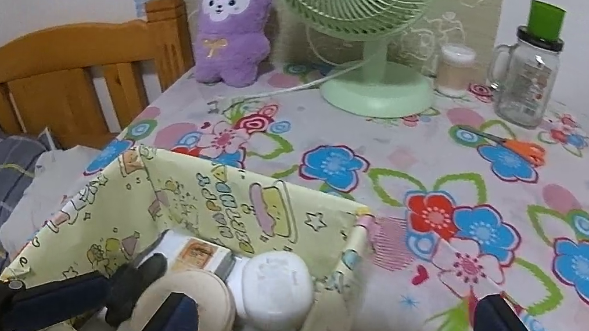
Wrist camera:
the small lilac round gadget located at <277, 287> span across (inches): 2
